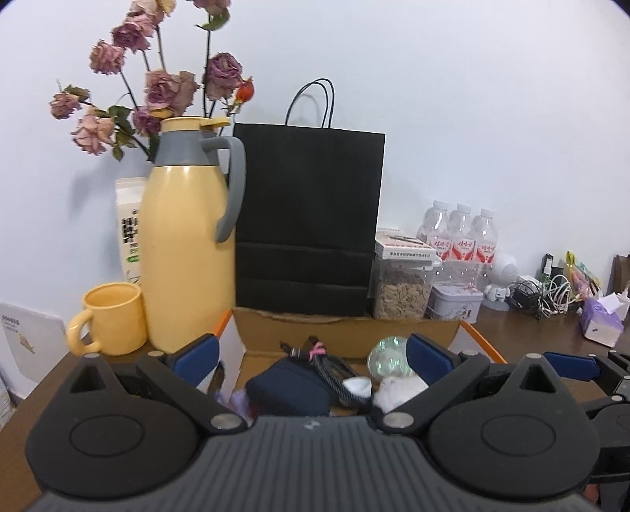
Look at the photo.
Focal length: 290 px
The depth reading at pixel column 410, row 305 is 20.1 inches.
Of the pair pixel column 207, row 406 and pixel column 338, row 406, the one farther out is pixel column 338, row 406.
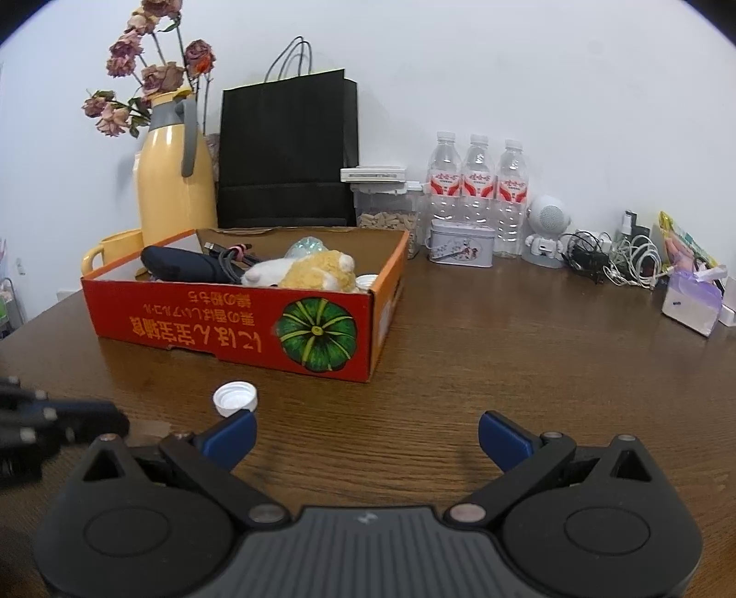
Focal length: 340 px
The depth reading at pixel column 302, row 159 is 20.6 inches.
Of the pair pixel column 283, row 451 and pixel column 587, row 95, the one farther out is pixel column 587, row 95.
